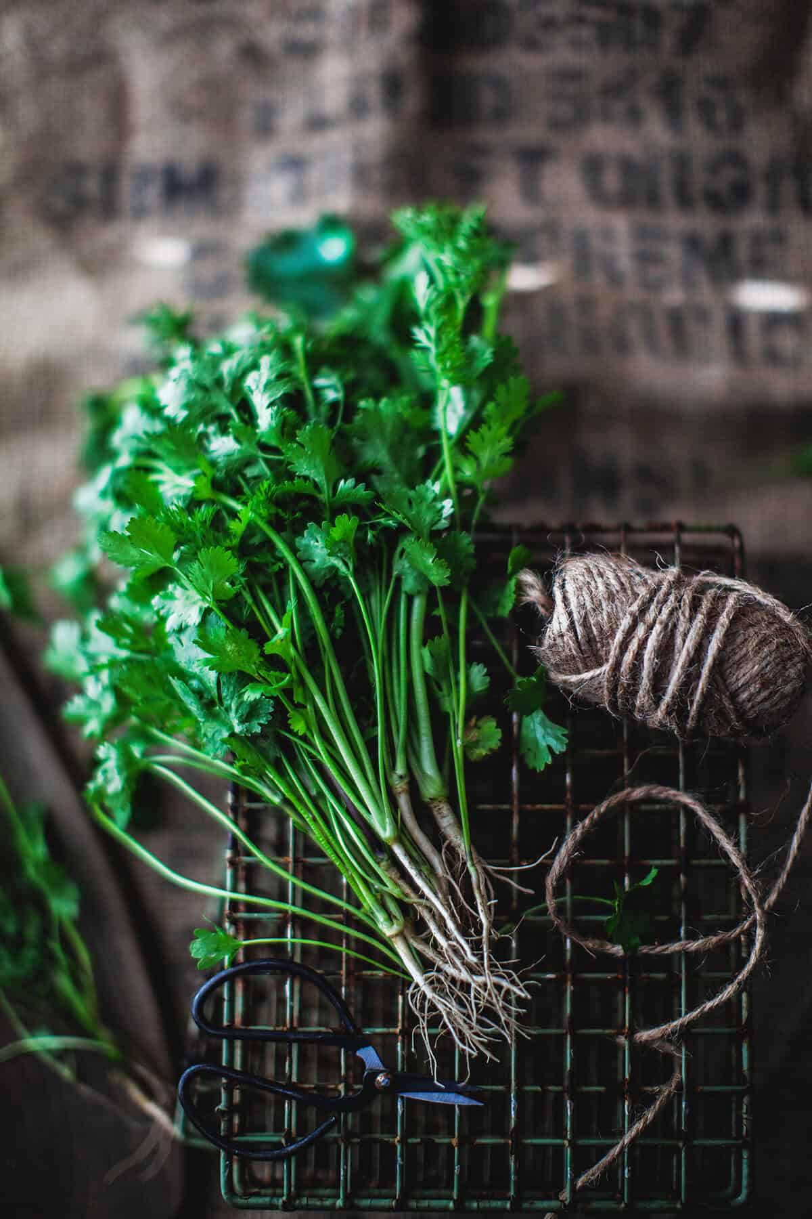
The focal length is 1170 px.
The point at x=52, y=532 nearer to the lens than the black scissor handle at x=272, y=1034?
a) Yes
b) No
b) No
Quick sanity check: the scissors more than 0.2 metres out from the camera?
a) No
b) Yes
b) Yes
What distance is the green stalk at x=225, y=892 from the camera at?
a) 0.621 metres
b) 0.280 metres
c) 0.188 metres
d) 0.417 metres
d) 0.417 metres
